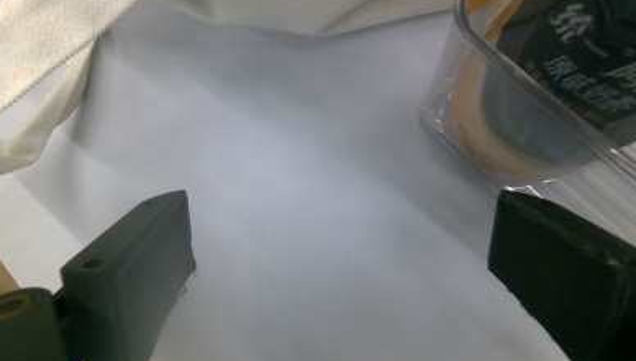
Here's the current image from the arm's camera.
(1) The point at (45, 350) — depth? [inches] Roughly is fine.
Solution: 2 in
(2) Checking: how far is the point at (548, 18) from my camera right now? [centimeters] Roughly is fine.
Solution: 8 cm
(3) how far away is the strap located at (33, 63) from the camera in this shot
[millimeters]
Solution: 109 mm
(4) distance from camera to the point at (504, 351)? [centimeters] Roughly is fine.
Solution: 14 cm
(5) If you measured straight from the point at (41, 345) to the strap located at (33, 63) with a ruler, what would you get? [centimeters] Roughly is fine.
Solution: 10 cm
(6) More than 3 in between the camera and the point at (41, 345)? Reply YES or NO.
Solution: NO
